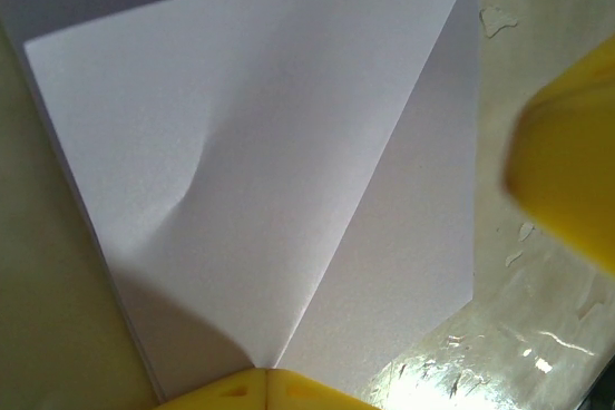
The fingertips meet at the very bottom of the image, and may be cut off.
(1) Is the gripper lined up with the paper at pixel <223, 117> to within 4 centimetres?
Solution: No
